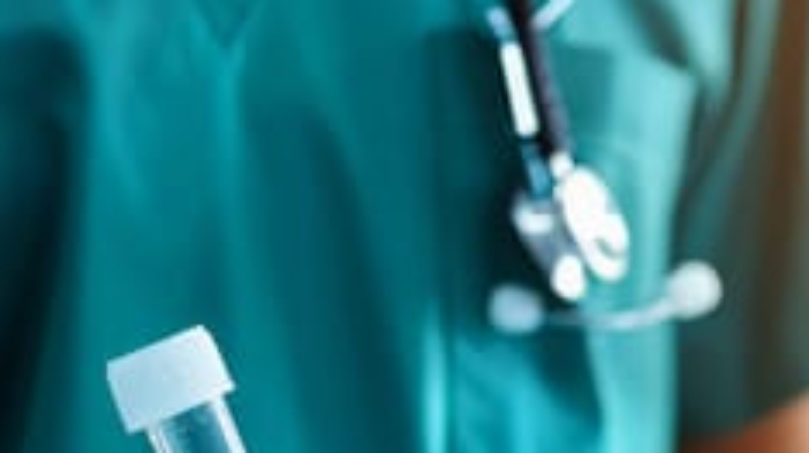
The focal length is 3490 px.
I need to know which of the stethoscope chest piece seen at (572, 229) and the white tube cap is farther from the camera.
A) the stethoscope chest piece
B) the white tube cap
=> A
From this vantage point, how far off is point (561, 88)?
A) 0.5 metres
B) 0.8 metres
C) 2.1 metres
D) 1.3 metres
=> D
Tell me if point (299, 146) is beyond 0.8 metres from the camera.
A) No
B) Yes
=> B
